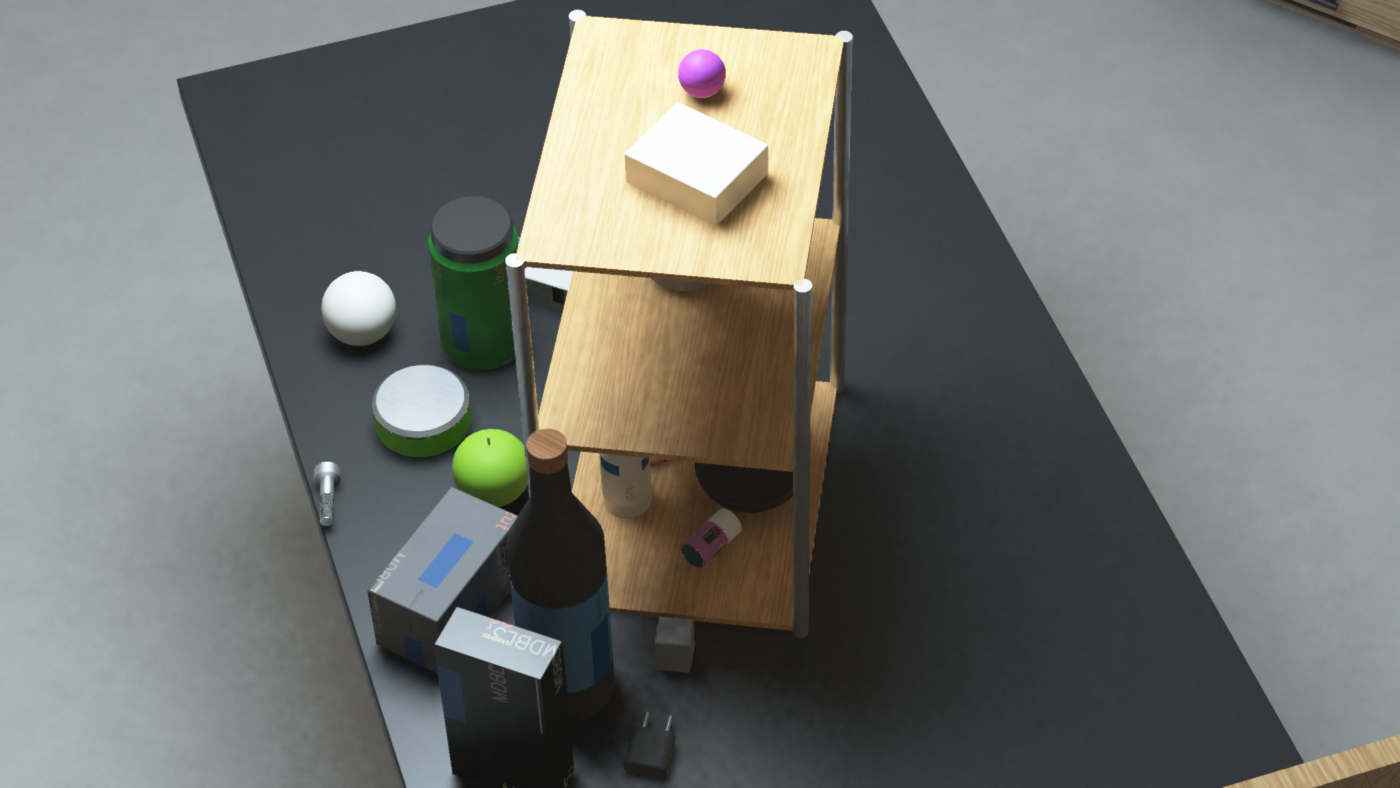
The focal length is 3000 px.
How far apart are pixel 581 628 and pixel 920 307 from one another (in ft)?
1.807

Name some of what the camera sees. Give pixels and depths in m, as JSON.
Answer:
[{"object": "battery", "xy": [711, 538], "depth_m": 2.517}, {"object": "ball", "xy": [701, 73], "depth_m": 2.289}]

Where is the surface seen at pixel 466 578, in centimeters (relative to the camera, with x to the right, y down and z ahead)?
(-19.0, 15.0, 243.9)

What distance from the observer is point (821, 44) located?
2.355 metres

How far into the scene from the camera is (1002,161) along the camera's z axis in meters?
3.982

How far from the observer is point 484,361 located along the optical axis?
267.5cm

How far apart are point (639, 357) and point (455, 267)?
0.254 meters

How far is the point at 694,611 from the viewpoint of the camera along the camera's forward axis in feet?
8.192

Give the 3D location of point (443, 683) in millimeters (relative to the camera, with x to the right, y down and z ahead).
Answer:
(-197, 222, 2307)

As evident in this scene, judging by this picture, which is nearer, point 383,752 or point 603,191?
point 603,191

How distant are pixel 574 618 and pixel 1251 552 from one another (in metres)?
1.411

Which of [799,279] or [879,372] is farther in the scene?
[879,372]

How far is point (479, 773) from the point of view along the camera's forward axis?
7.815 ft

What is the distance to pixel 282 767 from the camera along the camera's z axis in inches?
132.14

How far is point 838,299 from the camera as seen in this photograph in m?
2.574

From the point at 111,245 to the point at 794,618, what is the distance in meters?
1.714

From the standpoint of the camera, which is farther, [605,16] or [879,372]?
[605,16]

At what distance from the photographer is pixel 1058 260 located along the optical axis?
151.87 inches
